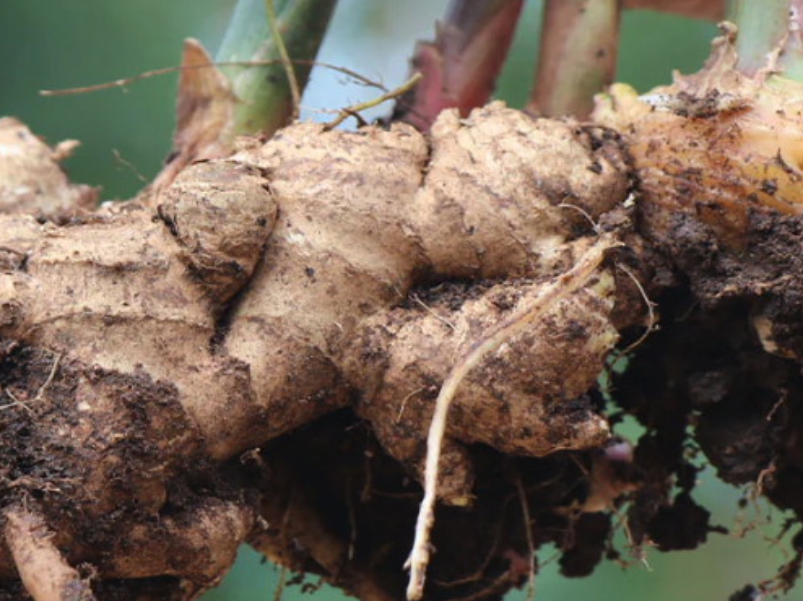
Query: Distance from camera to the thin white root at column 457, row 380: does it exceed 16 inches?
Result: no
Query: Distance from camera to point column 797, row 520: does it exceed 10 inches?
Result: no
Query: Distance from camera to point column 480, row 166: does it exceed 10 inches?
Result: no
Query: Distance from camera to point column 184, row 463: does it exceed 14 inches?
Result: no
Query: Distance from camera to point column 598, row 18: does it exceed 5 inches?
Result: yes
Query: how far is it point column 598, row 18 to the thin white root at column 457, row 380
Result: 6 centimeters
